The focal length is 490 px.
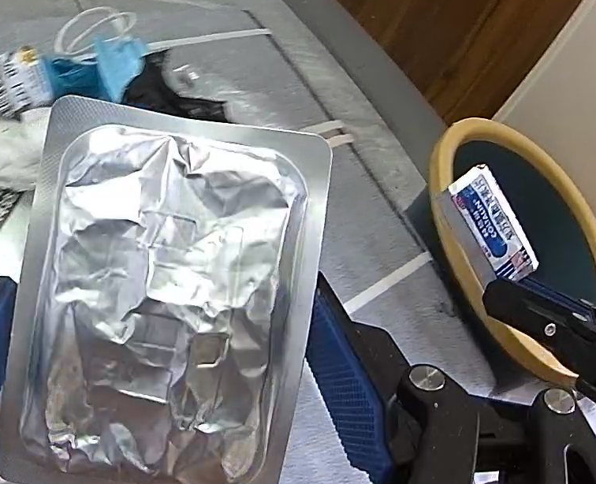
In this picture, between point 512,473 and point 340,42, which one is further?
point 340,42

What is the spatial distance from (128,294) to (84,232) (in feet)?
0.053

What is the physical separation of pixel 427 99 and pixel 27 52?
25.60 inches

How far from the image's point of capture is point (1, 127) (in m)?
0.232

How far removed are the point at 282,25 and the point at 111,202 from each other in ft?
2.882

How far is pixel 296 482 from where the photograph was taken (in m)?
0.229

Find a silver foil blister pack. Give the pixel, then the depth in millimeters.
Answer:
(167, 312), 97 millimeters

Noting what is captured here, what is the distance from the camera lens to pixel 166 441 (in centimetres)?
10.3

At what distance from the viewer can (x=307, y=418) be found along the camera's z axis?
25.1 centimetres

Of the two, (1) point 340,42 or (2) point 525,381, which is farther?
(1) point 340,42

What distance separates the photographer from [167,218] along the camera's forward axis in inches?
3.91

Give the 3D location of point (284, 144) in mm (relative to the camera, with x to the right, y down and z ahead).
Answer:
(-3, -22, 111)

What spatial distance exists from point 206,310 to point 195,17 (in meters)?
0.364

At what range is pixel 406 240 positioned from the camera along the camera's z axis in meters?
0.352

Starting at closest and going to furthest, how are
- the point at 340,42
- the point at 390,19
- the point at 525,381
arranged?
the point at 525,381
the point at 390,19
the point at 340,42

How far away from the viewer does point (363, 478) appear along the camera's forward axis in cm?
24.7

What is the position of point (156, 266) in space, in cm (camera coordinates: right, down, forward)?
(-2.9, 0.5, 9.7)

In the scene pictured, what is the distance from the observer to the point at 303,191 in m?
0.109
